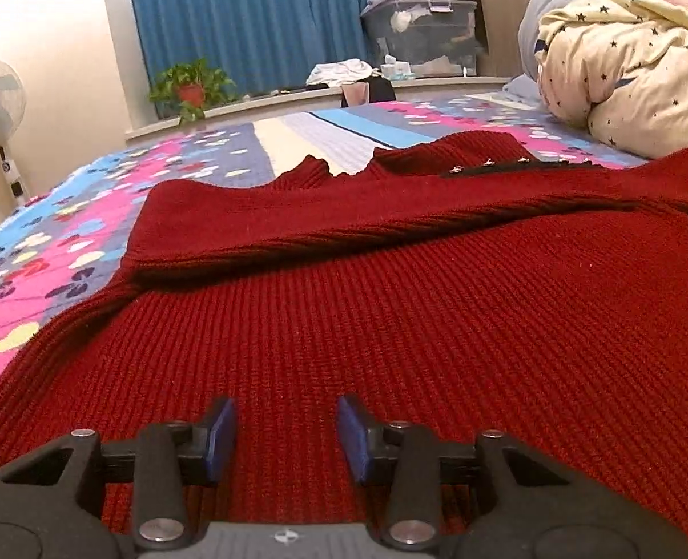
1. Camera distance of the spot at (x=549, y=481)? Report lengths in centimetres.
about 7.5 centimetres
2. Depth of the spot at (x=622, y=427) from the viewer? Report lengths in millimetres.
about 124 millimetres
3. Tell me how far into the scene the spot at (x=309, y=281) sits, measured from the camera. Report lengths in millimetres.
about 241 millimetres
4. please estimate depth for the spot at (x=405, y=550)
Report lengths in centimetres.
about 5.5 centimetres
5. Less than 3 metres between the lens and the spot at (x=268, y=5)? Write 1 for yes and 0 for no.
1
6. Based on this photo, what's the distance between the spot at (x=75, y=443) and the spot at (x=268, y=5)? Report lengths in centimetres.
about 271.4 centimetres
